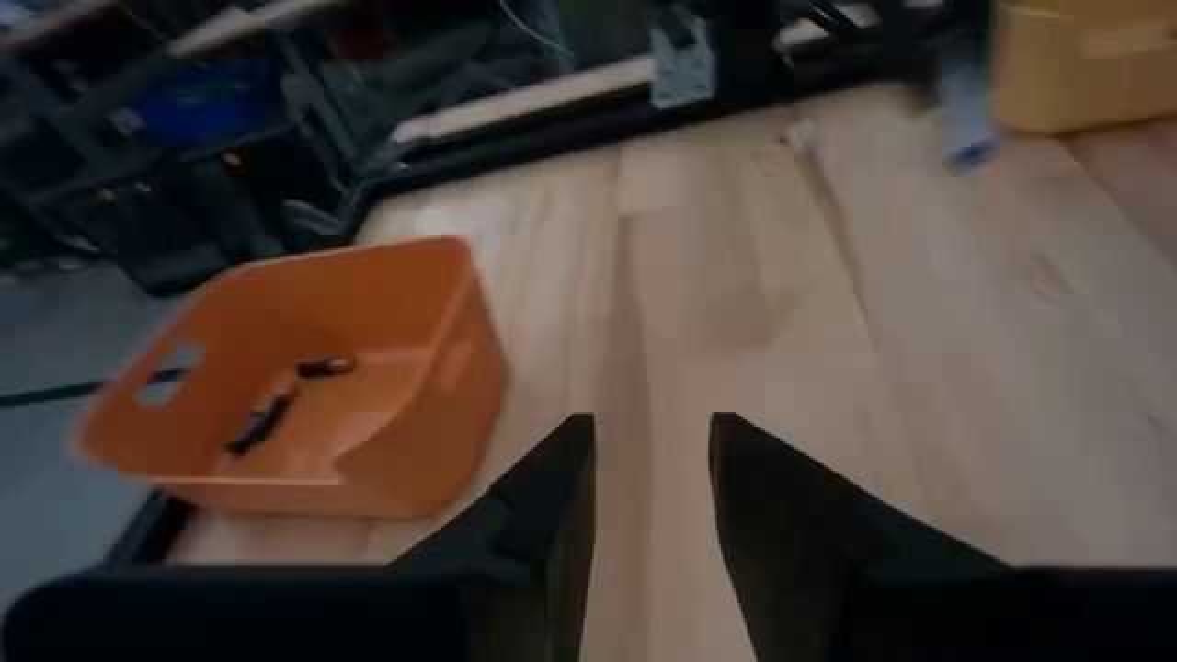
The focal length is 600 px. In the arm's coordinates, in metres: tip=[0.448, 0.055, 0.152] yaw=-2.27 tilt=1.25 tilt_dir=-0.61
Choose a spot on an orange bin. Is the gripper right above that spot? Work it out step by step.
Orange bin: at (315, 398)
Spot straight below the gripper: below the picture
Offset right in the picture: about -0.237 m
Offset up in the picture: about 0.204 m
Picture right, in the arm's axes = (cos(yaw), sin(yaw)) = (cos(-2.27), sin(-2.27)) = (-0.644, -0.765)
Picture up, in the arm's axes = (-sin(yaw), cos(yaw)) = (0.765, -0.644)
Move = offset right * picture right + offset up * picture up = -0.237 * (-0.644, -0.765) + 0.204 * (0.765, -0.644) = (0.309, 0.050) m
Target = tip + move = (0.448, 0.055) + (0.309, 0.050) = (0.757, 0.105) m
Length of the move = sqrt(0.309^2 + 0.050^2) = 0.313 m
Lined up (within 0.02 m)? 0.313 >= 0.02, so no
